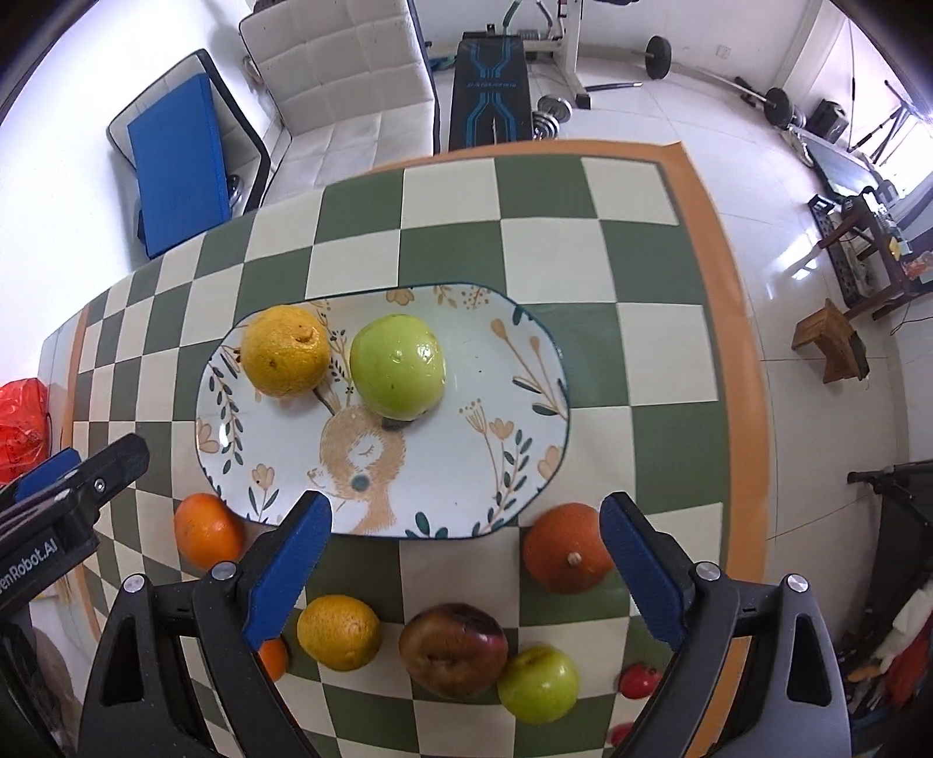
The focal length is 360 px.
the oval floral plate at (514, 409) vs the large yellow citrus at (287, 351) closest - The large yellow citrus
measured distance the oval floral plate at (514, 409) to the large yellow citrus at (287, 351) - 14 centimetres
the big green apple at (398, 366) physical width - 5 centimetres
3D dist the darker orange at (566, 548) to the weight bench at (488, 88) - 143 centimetres
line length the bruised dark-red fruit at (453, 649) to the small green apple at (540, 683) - 6 centimetres
